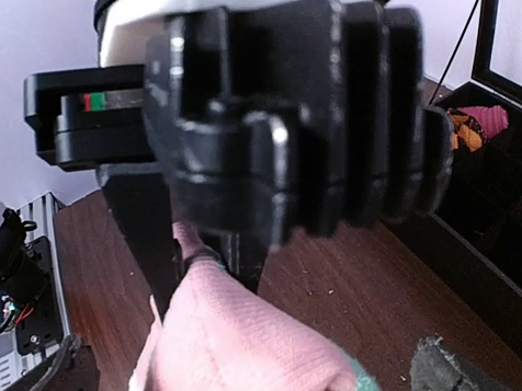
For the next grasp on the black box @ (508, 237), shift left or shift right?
Right for the black box @ (508, 237).

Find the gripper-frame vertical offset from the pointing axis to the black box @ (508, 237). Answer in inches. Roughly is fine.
Go 4 inches down.

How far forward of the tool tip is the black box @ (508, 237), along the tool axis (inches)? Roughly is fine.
Estimated 8 inches.

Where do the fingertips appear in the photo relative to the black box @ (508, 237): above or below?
The fingertips appear below the black box @ (508, 237) in the photo.

